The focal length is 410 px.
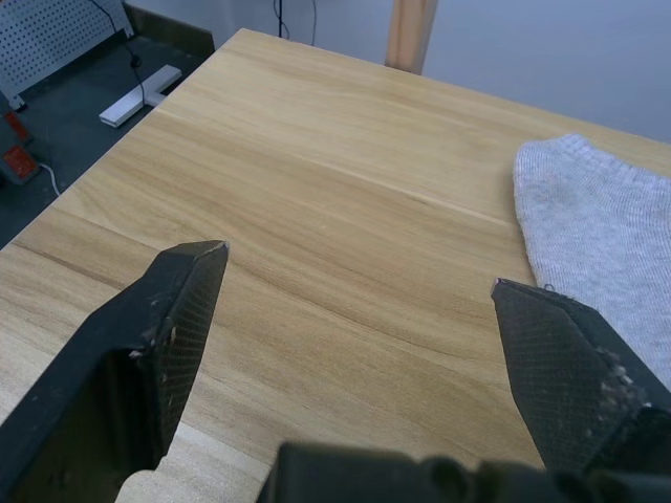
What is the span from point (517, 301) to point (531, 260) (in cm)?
11.9

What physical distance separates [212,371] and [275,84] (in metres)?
0.227

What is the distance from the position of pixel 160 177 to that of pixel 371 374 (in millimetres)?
182

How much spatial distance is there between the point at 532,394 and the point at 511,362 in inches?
0.49

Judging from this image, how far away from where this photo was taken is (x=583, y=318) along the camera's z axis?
7.5 cm

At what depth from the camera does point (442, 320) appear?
0.637ft

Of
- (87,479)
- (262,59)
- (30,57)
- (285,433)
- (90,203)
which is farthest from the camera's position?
(30,57)

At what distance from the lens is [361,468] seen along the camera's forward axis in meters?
0.050

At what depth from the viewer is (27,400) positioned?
0.060m

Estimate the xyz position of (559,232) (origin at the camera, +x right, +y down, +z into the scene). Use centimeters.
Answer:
(11.4, -0.9, 20.6)

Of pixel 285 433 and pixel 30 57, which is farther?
pixel 30 57

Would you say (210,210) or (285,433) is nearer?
(285,433)

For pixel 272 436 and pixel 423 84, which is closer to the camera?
pixel 272 436

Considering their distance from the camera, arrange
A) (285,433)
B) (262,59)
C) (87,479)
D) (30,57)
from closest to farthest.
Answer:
(87,479)
(285,433)
(262,59)
(30,57)

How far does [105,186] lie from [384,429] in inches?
8.49

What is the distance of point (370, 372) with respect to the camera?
0.603 feet

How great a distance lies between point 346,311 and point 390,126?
0.485ft

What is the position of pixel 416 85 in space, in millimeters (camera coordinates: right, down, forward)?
(63, -125, 311)

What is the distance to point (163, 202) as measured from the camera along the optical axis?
25.0 cm

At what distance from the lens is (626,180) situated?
8.42 inches

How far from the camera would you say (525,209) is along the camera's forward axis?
0.709 feet

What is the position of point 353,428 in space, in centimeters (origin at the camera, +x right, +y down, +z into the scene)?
(0.8, 7.4, 17.1)

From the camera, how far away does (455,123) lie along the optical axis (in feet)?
0.924
